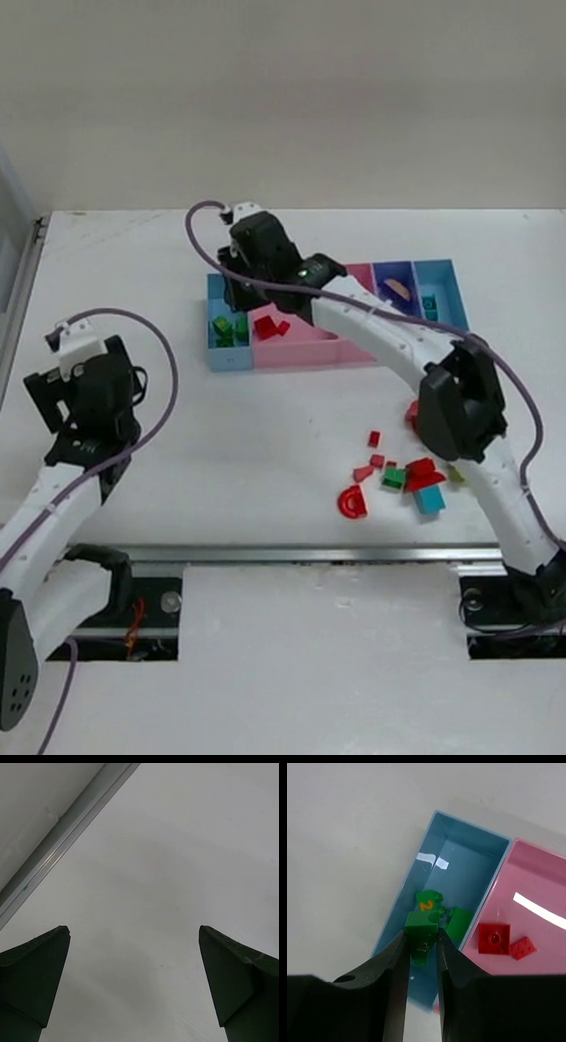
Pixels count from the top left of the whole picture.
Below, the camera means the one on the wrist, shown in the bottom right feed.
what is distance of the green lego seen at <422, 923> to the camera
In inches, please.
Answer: approx. 5.3 in
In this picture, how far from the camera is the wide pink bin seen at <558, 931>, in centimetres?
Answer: approx. 24.2 cm
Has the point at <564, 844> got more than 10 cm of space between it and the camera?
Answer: yes
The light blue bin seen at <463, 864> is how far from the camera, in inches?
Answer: approx. 10.5 in
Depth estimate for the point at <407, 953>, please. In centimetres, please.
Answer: approx. 11.4 cm
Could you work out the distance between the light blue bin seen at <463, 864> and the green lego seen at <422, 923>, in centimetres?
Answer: approx. 14.9 cm
